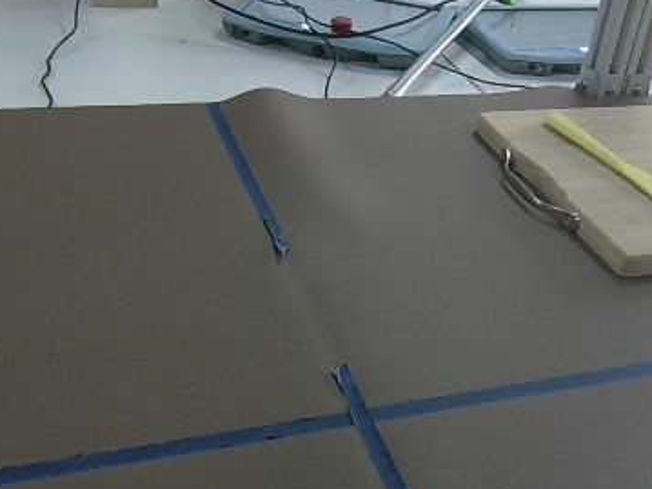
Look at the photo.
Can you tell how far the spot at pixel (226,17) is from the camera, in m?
~1.203 metres

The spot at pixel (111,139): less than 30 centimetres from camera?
no

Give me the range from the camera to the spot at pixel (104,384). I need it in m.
~0.428 metres

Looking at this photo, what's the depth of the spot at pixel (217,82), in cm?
~104.7 centimetres

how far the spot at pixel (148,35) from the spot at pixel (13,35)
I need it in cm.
~16.7 centimetres

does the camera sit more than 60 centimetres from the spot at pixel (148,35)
yes

